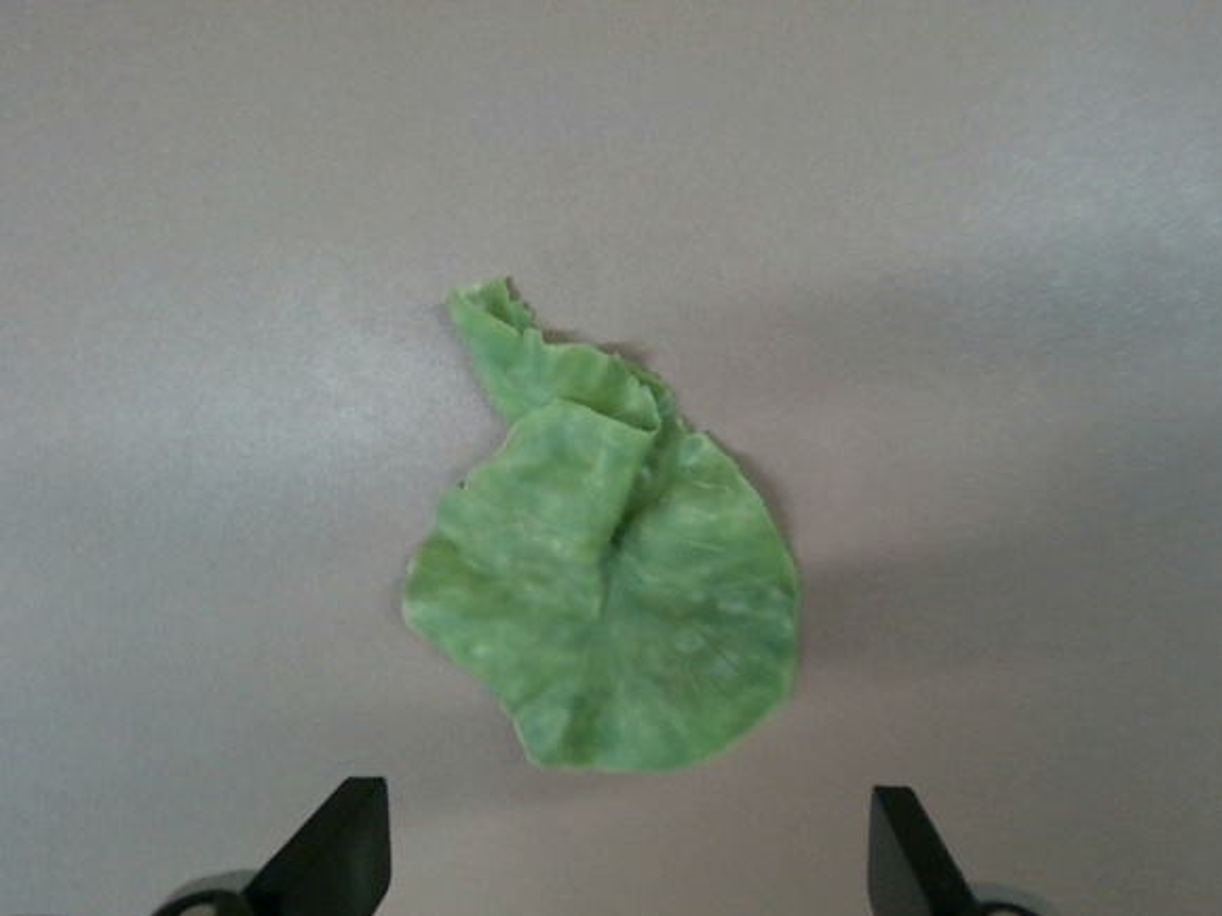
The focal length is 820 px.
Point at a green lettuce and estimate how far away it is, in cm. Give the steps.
Location: (606, 575)
Endpoints: (445, 652), (689, 431)
Size in the image = √((689 - 445)² + (652 - 431)²) = 329 px
Physical size ≈ 9.3 cm
Depth = focal length · physical size / size in the image = 820 · 9.3 / 329 = 23.2 cm
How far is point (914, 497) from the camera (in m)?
0.237
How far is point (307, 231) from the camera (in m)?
0.225
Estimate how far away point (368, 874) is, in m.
0.141
